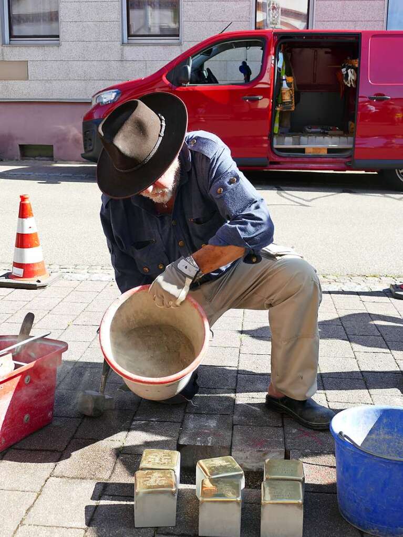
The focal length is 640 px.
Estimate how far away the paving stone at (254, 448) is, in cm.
283.4
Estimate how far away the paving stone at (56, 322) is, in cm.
425.8
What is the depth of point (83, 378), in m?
3.45
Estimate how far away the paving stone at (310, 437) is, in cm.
288.5
